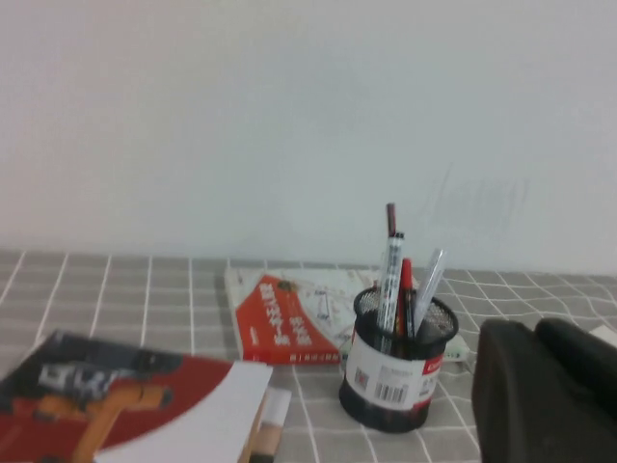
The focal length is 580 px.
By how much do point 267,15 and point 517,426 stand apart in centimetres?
61.0

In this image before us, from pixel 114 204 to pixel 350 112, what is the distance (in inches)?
11.85

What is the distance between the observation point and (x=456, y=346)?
613 mm

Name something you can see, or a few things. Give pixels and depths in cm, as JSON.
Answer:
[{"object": "holder", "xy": [395, 374], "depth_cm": 47.6}]

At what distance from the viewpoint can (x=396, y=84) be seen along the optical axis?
686mm

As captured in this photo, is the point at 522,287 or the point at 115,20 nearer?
the point at 115,20

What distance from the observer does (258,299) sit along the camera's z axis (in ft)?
2.10

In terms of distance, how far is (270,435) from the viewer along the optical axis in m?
0.47

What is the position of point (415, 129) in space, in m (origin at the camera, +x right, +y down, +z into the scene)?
(0.138, -0.135, 0.718)

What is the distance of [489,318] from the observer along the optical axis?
27.65 inches

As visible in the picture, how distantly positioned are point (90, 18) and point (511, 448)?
628 millimetres

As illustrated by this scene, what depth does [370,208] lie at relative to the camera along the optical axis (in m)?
0.76

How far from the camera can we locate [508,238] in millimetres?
815

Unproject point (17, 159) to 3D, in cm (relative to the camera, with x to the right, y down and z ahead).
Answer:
(-31.7, -8.9, 65.6)

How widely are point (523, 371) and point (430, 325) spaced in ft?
1.33

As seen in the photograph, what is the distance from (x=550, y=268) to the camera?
0.85m

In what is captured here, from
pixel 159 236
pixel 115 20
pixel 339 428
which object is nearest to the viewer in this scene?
pixel 339 428
